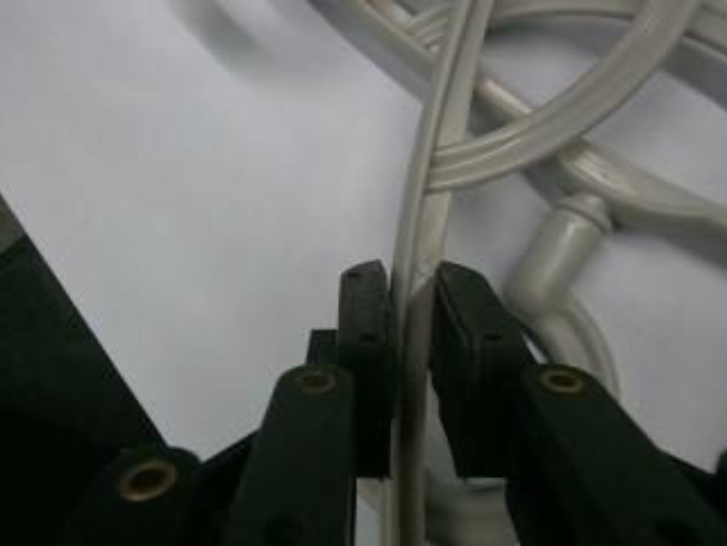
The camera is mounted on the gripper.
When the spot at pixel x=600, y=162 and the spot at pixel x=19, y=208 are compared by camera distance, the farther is the spot at pixel x=19, y=208.
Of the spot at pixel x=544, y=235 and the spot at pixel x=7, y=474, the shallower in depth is the spot at pixel x=544, y=235.
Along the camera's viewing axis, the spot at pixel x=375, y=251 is 12 cm out.
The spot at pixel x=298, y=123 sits 13 cm from the camera.
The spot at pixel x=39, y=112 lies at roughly 15 cm from the camera.
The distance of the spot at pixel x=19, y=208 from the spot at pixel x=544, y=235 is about 15 cm.
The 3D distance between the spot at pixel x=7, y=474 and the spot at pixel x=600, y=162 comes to 24 cm.
